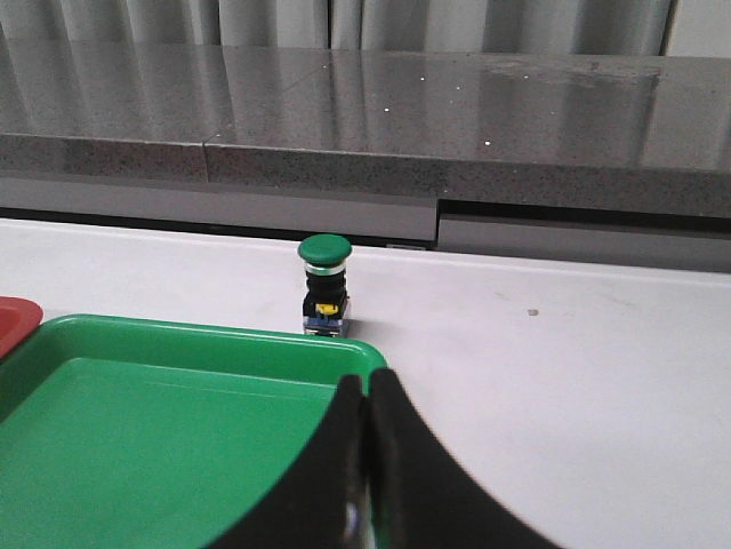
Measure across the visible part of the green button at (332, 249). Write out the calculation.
True span ≈ 3.7 cm
Edge pixels: (298, 249), (351, 249)
Span in pixels = 351 − 298 = 53 px
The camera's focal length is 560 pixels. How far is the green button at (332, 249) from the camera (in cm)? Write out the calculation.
Depth = focal length × true span ÷ span in pixels = 560 × 3.7 ÷ 53 = 39.1 cm
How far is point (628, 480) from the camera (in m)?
0.315
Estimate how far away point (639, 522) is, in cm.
29.2
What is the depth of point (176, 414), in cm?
35.9
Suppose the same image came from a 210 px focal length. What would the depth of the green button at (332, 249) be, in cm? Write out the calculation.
Depth = focal length × true span ÷ span in pixels = 210 × 3.7 ÷ 53 = 14.7 cm
